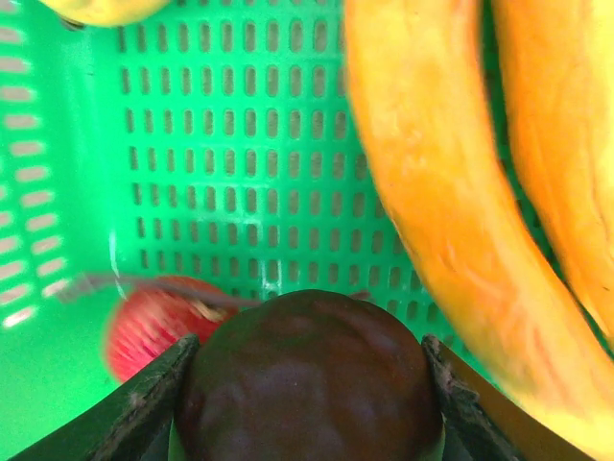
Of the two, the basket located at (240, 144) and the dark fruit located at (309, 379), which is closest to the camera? The dark fruit.
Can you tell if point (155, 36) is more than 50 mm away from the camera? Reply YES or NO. YES.
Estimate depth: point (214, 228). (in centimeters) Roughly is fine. 12 cm.
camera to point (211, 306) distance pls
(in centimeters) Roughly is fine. 12 cm.
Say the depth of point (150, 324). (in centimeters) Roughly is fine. 11 cm.
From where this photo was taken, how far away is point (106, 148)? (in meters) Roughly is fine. 0.12 m.
